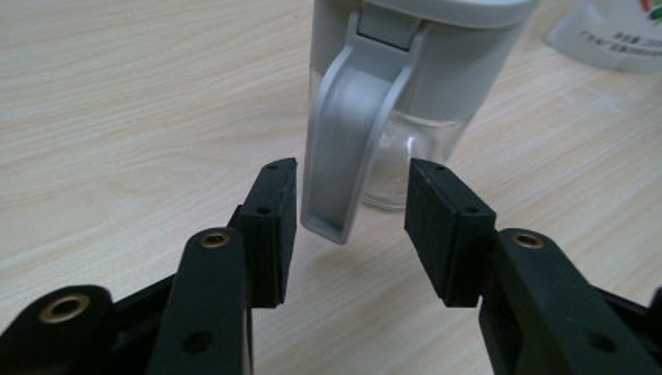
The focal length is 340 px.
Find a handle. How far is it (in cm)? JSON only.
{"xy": [369, 72], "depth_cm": 11.2}
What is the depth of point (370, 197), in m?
0.175
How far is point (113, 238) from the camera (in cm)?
16.1
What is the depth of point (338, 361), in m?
0.138
